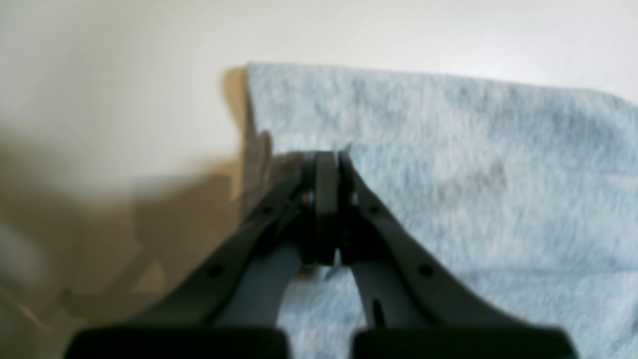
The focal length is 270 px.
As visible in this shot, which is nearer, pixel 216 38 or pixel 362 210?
pixel 362 210

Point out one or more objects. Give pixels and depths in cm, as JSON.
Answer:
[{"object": "T-shirt", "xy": [473, 174], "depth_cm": 14.4}]

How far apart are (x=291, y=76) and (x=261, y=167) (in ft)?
0.154

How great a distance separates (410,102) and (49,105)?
0.548ft

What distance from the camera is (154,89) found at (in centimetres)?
12.1

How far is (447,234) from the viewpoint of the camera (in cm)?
14.5

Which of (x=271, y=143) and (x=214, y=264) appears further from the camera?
(x=271, y=143)

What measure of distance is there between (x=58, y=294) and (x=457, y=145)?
227mm

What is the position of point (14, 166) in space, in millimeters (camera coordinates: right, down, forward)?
(-148, -7, 126)

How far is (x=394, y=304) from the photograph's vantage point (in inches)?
2.69

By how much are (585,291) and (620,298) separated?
0.085 feet

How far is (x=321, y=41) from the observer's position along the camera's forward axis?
0.414 feet

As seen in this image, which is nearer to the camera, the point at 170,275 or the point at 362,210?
the point at 362,210

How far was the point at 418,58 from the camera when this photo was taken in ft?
0.426

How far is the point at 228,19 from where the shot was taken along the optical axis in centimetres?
11.9

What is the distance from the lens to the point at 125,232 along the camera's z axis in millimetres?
138

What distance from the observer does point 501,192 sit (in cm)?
14.4

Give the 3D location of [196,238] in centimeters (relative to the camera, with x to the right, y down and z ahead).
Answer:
(-6.7, 2.9, 14.2)
